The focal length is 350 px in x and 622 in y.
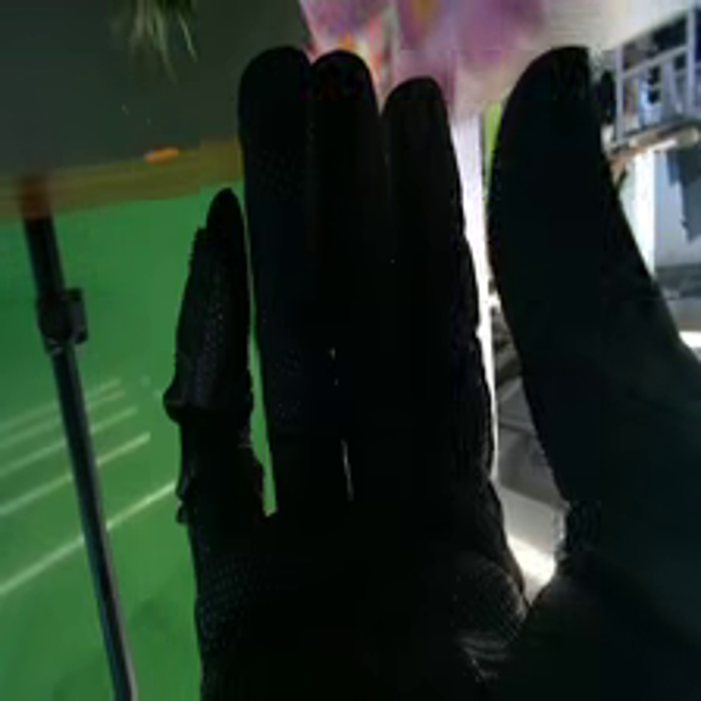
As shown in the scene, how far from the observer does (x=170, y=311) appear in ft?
3.73

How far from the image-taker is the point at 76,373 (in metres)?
0.36

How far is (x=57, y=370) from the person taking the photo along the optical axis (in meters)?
0.35

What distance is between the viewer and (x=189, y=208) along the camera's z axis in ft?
3.87

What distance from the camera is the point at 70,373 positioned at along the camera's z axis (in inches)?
13.85

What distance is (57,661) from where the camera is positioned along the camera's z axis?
3.205ft

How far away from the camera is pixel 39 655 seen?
951 millimetres
